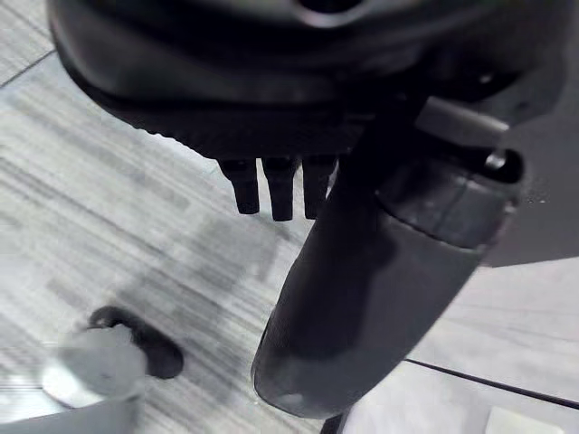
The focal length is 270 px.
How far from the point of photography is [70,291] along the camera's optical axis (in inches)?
21.83

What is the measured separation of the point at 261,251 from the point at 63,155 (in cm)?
48.5

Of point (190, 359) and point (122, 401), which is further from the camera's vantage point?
point (190, 359)

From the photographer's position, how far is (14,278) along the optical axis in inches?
21.07

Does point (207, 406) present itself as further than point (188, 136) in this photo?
Yes

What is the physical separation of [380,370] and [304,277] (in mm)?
31

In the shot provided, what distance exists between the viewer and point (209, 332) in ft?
1.968

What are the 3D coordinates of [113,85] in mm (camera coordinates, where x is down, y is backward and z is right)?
(-30, -58, -40)

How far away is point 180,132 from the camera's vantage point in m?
0.074

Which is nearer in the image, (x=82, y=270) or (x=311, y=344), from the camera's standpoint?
(x=311, y=344)

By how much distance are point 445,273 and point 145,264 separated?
663mm

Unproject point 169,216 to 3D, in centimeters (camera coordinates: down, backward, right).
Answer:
(-2.3, -63.6, -30.6)

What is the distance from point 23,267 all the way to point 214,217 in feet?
1.250

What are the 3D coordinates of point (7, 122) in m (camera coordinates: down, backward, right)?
(-0.227, -0.588, -0.643)

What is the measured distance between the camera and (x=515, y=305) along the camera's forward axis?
0.485 meters

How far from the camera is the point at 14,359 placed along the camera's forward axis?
50.8cm

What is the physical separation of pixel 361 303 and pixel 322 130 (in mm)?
43

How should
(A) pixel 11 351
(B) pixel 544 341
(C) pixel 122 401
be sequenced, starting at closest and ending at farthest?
(C) pixel 122 401
(B) pixel 544 341
(A) pixel 11 351

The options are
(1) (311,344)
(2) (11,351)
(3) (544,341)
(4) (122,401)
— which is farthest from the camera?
(2) (11,351)

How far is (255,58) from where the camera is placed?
0.161 feet

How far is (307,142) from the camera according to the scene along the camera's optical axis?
0.076 meters

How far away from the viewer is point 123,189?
2.042 ft

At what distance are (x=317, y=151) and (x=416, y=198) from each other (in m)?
0.040
